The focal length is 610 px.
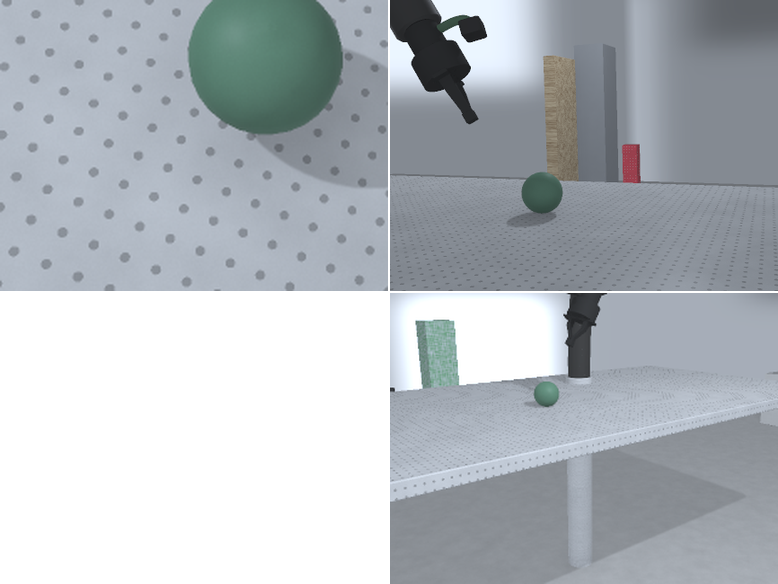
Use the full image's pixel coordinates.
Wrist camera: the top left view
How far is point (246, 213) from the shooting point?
0.27 m

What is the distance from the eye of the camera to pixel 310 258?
26.8 centimetres

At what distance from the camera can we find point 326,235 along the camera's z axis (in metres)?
0.27

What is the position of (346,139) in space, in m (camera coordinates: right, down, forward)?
(0.071, -0.003, 0.279)

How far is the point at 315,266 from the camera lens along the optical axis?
267 millimetres

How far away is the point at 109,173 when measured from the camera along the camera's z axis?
0.921 ft

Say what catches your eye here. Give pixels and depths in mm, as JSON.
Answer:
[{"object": "ball", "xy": [265, 57], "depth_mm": 225}]

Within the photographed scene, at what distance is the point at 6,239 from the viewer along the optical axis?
0.906 ft

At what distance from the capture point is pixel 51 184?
0.921 feet

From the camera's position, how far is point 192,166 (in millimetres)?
280
